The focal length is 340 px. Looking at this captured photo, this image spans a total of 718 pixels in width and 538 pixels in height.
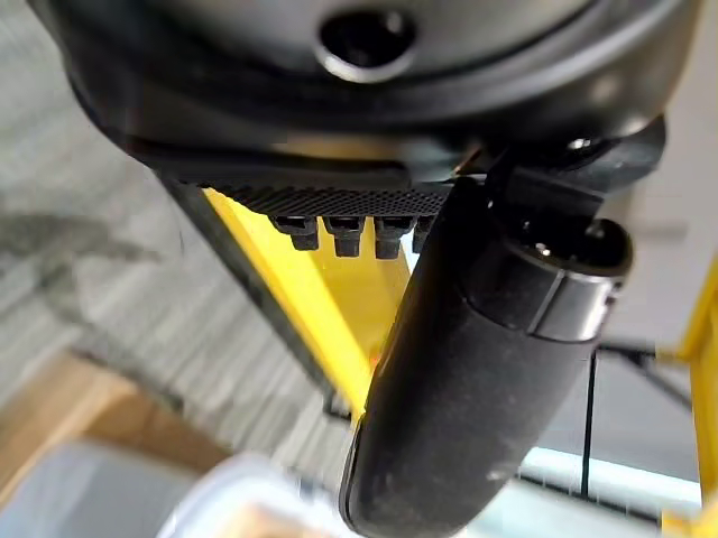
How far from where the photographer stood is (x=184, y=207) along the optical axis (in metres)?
0.67

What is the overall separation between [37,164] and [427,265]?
2.206 feet

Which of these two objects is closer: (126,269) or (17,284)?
(17,284)

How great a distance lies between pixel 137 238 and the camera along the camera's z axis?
1.984 ft

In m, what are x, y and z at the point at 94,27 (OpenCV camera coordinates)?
(-0.034, -0.031, 0.040)

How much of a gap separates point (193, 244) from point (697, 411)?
1045 mm

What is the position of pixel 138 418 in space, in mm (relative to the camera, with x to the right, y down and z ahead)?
(-314, 180, 445)

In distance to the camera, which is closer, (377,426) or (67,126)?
(377,426)

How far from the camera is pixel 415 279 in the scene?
0.06 meters

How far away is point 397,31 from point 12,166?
2.190ft

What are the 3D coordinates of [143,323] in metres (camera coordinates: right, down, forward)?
(-0.434, 0.076, 0.628)

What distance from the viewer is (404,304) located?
66 mm

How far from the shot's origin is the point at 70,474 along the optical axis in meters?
0.34

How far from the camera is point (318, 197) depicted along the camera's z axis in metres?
0.08

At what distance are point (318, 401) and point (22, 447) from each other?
785 mm

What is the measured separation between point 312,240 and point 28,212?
0.59 meters

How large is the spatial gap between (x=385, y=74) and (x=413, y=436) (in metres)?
0.06

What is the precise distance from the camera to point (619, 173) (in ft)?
0.17

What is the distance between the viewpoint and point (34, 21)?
453 millimetres

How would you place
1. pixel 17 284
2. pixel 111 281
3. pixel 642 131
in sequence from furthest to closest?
pixel 111 281 > pixel 17 284 > pixel 642 131

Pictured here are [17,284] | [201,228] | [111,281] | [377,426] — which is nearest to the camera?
[377,426]

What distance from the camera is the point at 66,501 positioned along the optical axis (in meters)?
0.32

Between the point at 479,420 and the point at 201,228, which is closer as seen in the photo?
the point at 479,420
